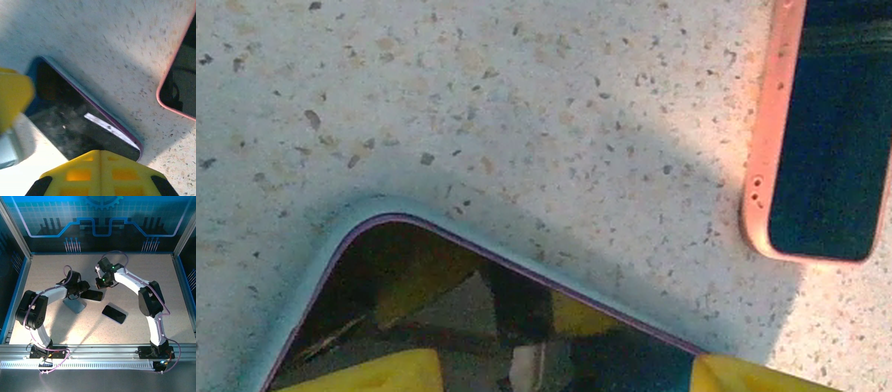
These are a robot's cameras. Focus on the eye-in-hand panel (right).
<question>pointing line of jaws within 0.046 m of the phone at <452, 293>
Write 1 for yes and 0 for no.</question>
<answer>1</answer>
<question>The case at <840, 54> sits on which side of the fingers, left or right?</question>
<answer>right</answer>
<question>how far is the case at <840, 54> off the gripper line vertically in the hand cam
Roughly is fine.</question>
<answer>up: 0.02 m</answer>
<question>From the camera, how far is the phone at <452, 293>? Roughly is fine.</question>
<answer>roughly 0.12 m</answer>
